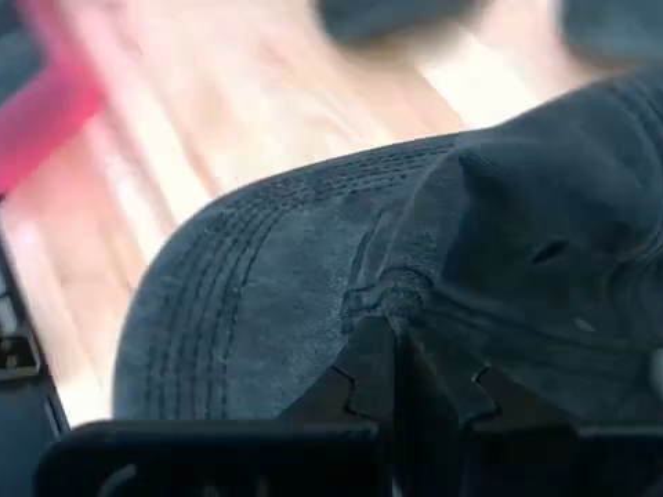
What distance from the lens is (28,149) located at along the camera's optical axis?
0.457m

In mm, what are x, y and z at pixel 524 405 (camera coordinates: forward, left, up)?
(61, -27, -22)

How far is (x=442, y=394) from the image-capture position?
6.7 centimetres

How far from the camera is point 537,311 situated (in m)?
0.134

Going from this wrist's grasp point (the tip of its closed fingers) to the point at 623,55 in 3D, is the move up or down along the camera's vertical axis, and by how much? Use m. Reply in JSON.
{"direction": "up", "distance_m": 0.135}

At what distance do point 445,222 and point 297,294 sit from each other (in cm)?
4.8

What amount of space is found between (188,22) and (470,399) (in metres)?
0.477

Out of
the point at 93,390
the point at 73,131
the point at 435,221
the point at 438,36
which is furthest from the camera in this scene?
the point at 73,131

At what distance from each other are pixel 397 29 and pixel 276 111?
0.385ft

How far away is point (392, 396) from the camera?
6.5cm

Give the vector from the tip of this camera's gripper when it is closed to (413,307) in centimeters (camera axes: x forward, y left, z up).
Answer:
(0.1, -0.5, 0.5)

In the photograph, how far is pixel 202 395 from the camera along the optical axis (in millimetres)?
125

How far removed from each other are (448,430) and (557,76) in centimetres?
30.7

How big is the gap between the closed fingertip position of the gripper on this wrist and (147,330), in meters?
0.074

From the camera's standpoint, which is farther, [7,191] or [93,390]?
[7,191]

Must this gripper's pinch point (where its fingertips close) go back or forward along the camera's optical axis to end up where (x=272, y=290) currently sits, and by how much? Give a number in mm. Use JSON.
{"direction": "forward", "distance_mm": 27}

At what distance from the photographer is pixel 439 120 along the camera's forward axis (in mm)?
323

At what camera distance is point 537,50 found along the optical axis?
12.07 inches

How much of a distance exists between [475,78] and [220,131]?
0.719 feet

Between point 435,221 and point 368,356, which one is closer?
point 368,356

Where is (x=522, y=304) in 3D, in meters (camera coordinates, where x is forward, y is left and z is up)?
(0.132, -0.058, -0.017)

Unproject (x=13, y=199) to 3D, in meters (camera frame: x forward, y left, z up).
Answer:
(0.488, 0.341, 0.052)

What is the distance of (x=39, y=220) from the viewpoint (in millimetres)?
466

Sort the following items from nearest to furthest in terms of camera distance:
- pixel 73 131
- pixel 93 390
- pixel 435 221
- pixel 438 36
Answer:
1. pixel 435 221
2. pixel 438 36
3. pixel 93 390
4. pixel 73 131

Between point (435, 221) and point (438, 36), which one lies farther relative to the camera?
point (438, 36)

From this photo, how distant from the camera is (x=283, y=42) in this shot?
39.2cm

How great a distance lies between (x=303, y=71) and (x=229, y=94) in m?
0.072
